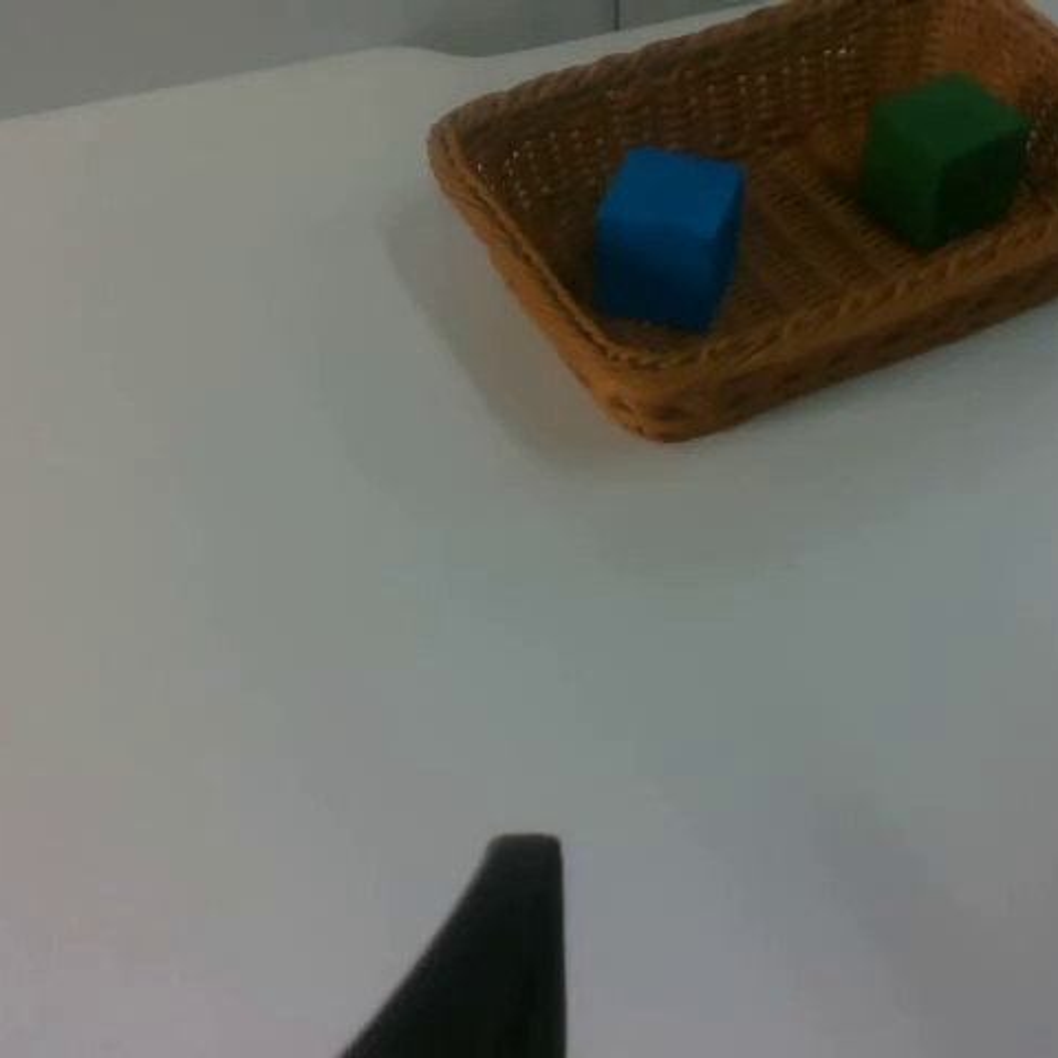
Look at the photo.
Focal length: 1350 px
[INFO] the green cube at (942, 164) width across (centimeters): 7
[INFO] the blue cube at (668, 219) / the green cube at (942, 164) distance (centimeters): 12
